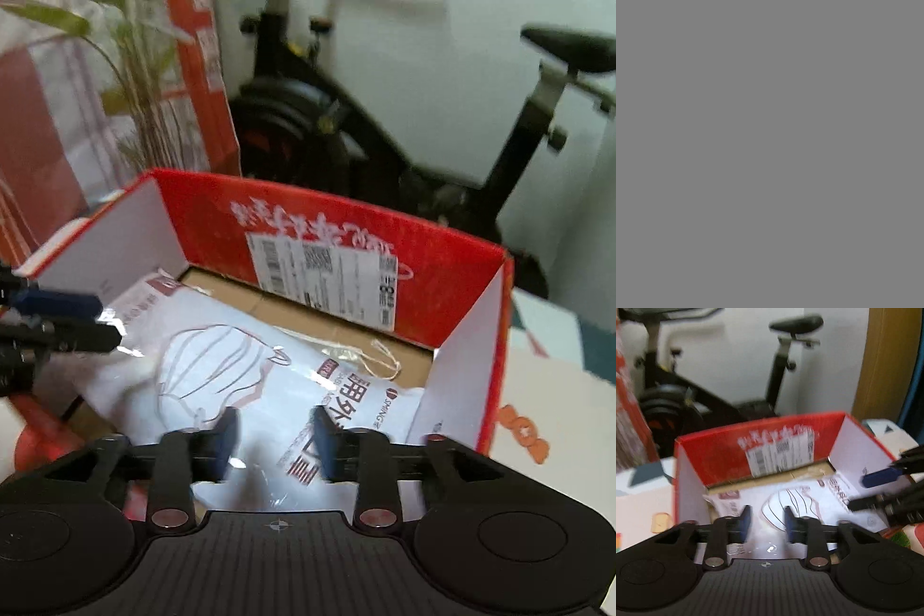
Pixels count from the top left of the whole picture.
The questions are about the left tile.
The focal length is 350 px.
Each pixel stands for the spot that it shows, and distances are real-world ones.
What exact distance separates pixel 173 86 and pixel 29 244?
0.39 meters

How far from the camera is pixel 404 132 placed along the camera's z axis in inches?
36.35

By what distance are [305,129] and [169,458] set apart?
32.51 inches

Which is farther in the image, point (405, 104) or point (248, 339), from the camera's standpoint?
point (405, 104)

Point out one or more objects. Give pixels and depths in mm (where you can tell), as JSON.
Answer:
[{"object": "plant", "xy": [140, 95], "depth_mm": 492}, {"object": "exercise bike", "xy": [369, 141], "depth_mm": 744}, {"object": "open red cardboard box", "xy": [207, 218], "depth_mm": 303}, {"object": "white cloth", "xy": [576, 427]}]

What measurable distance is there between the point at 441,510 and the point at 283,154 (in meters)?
0.90

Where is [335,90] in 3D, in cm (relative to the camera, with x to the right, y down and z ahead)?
(7.3, -48.8, 68.6)

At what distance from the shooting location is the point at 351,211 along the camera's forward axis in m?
0.24

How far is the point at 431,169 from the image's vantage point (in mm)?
730

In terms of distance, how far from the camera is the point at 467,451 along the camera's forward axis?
8.0 cm

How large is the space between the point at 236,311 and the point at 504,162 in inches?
25.76

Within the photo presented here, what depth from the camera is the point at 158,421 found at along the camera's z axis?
0.20m

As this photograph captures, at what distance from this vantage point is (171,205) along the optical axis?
0.31 metres

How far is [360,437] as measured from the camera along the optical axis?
93 millimetres

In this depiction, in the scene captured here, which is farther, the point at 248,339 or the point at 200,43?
the point at 200,43

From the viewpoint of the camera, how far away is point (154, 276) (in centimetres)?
28.6

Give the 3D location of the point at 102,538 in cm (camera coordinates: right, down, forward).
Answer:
(-3.3, 3.8, 4.2)
